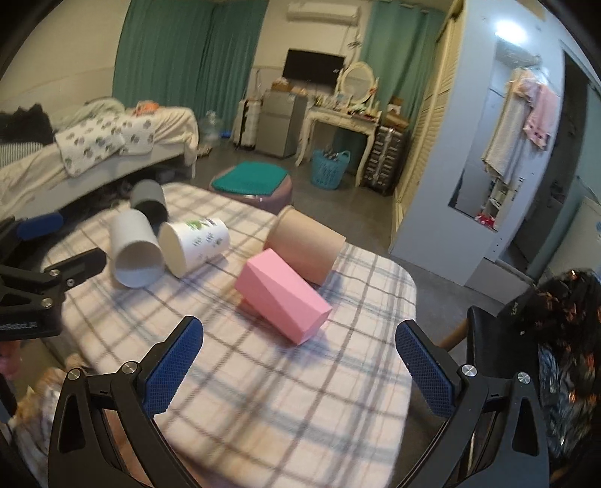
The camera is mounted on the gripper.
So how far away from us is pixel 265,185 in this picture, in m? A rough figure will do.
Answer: About 0.7 m
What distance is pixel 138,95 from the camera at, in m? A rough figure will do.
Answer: About 1.9 m
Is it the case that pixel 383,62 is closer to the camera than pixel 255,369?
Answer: No
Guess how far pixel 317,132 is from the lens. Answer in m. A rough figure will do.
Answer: About 2.5 m
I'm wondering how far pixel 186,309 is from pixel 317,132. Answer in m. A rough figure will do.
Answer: About 2.7 m
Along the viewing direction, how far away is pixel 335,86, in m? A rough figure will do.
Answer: About 2.2 m
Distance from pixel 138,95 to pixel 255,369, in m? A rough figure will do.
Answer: About 3.4 m
